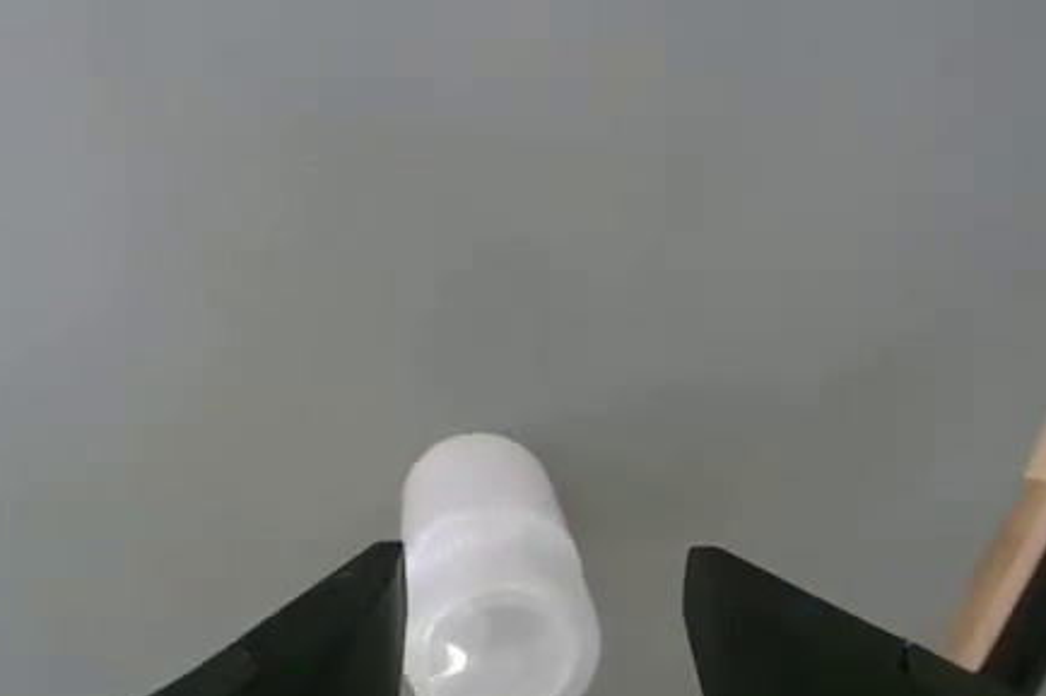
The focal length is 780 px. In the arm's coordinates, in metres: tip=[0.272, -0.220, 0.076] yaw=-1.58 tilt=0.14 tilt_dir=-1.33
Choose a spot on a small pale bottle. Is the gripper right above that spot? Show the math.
Small pale bottle: at (485, 591)
Where the gripper would land: (517, 505)
Gap right in the picture: about -0.008 m
Gap up in the picture: about -0.008 m
Picture right, in the arm's axes = (cos(yaw), sin(yaw)) = (cos(-1.58), sin(-1.58)) = (-0.009, -1.000)
Picture up, in the arm's axes = (-sin(yaw), cos(yaw)) = (1.000, -0.009)
Move = gap right * picture right + gap up * picture up = -0.008 * (-0.009, -1.000) + (-0.008) * (1.000, -0.009) = (-0.008, 0.008) m
Target = tip + move = (0.272, -0.220) + (-0.008, 0.008) = (0.264, -0.212) m
Distance to move = sqrt((-0.008)^2 + 0.008^2) = 0.011 m
Lined up (within 0.02 m)? 0.011 < 0.02, so yes
